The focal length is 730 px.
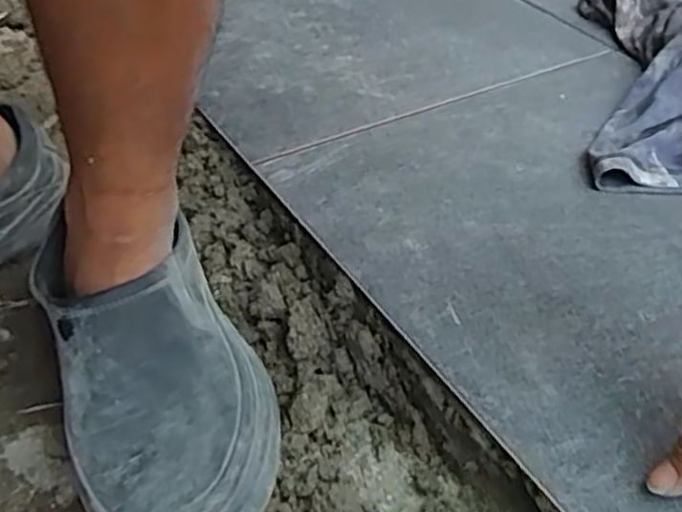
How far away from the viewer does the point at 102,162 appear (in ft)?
1.316

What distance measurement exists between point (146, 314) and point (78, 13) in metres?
0.159

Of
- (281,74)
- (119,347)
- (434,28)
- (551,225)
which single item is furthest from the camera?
(434,28)

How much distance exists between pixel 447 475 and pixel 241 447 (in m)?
0.117

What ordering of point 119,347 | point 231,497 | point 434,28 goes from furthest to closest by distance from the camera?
point 434,28, point 119,347, point 231,497

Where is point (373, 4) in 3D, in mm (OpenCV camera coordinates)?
(40, -278, 802)

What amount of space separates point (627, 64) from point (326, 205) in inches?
14.55

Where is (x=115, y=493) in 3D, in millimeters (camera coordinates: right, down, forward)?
(-106, 114, 369)

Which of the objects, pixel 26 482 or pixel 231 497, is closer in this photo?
pixel 231 497

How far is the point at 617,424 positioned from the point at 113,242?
0.953 feet

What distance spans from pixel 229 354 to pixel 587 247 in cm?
24.4

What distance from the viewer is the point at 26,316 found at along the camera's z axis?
52.4 centimetres

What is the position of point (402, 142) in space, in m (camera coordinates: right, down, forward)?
(0.052, -0.091, 0.580)

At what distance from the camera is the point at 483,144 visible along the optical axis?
579 millimetres

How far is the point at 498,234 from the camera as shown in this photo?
494mm

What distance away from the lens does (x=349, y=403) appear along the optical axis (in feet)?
1.465

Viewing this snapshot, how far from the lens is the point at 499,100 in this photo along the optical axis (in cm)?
62.8

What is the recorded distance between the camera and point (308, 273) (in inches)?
20.43

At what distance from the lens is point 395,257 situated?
47.9 centimetres

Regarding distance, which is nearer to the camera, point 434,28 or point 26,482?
point 26,482

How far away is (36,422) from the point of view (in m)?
0.469

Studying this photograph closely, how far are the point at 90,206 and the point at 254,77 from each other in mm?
291

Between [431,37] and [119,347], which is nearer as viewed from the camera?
[119,347]
